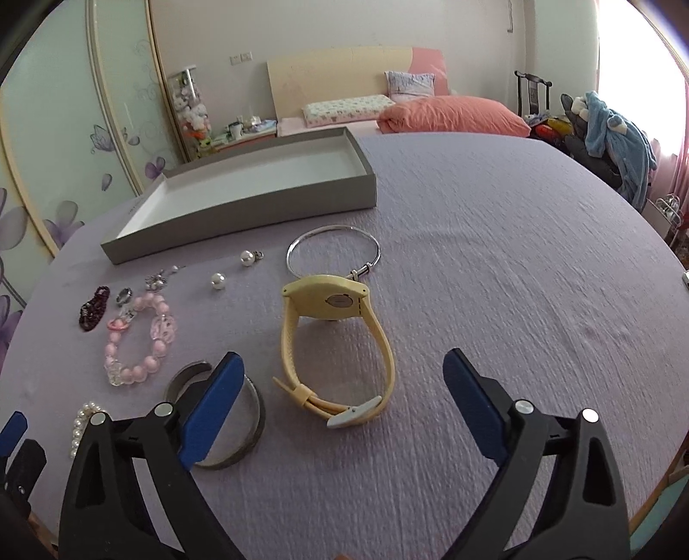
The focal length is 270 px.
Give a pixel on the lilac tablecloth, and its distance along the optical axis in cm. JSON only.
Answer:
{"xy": [495, 267], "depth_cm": 17.6}

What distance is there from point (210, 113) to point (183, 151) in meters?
0.412

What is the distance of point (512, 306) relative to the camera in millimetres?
151

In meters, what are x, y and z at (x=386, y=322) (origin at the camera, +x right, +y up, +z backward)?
(0.025, -0.025, -0.155)

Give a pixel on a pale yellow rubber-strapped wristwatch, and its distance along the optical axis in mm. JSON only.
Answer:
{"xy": [334, 345], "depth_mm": 149}

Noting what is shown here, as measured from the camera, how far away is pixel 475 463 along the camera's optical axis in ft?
0.301

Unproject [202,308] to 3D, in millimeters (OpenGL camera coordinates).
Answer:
(-106, -21, -178)

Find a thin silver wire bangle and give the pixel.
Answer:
(334, 252)

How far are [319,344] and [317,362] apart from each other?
11mm

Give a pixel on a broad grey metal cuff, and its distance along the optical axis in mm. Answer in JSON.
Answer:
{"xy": [254, 414], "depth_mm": 122}

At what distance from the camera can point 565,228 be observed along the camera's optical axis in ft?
0.660

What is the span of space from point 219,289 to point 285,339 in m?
0.095

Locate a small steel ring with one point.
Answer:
(125, 296)

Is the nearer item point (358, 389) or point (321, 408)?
point (321, 408)

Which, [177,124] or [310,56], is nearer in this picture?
[310,56]

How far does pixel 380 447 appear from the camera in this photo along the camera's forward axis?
4.17 inches

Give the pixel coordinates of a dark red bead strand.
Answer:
(95, 308)

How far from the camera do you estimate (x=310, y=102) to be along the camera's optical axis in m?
1.749

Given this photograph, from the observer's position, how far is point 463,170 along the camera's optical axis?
0.294 metres

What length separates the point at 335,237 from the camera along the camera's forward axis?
8.53 inches

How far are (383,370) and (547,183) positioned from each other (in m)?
0.347

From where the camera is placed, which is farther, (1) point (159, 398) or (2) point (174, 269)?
(2) point (174, 269)

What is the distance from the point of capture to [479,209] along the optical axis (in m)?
0.230
